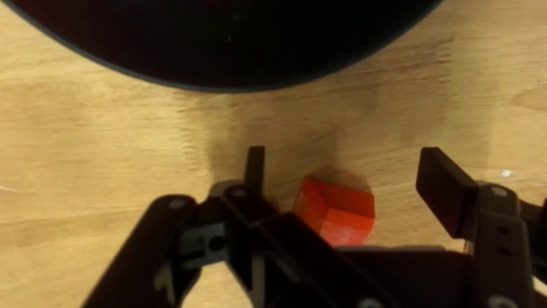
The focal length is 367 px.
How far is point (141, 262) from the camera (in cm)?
8.8
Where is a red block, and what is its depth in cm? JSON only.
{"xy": [339, 218], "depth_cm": 17.2}
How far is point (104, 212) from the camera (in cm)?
20.1
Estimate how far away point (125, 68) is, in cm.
10.9
